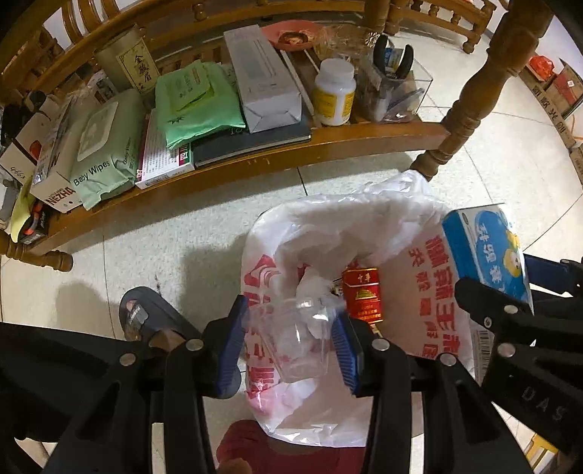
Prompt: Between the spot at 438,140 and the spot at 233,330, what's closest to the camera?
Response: spot at 233,330

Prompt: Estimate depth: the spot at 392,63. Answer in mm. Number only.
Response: 231

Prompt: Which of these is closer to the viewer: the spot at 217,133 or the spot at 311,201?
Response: spot at 311,201

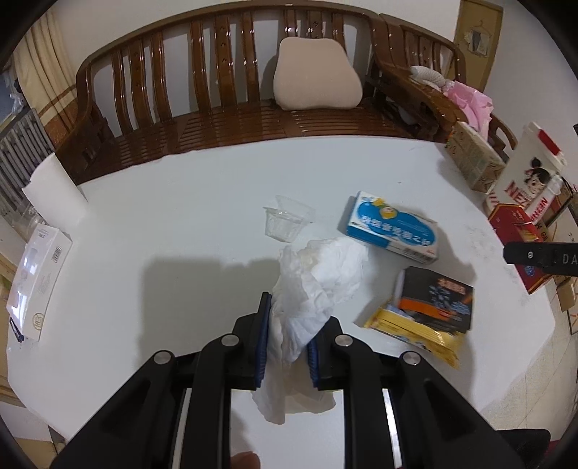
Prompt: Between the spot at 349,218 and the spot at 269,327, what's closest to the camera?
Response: spot at 269,327

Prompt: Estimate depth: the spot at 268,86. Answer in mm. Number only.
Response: 911

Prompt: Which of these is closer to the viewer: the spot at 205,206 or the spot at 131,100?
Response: spot at 205,206

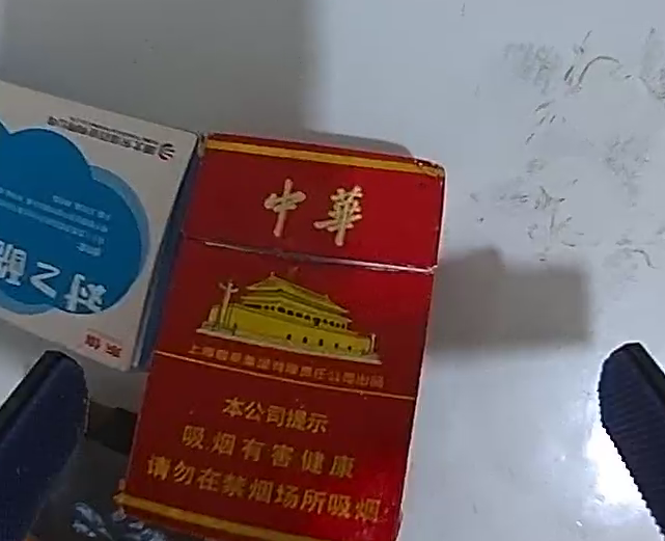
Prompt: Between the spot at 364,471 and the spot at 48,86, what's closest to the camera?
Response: spot at 364,471

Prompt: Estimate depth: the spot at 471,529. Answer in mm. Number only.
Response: 162

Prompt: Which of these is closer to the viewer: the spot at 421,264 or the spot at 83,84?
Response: spot at 421,264

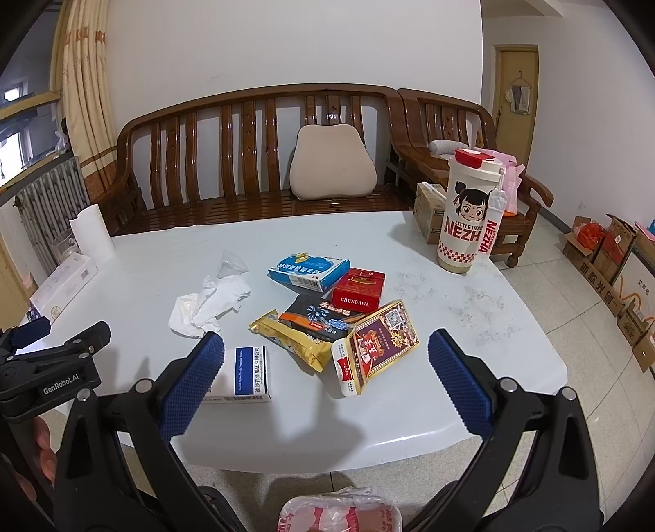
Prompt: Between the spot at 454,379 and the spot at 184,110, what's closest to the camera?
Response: spot at 454,379

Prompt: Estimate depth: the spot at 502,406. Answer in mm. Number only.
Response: 54

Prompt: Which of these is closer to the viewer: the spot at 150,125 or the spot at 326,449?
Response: spot at 326,449

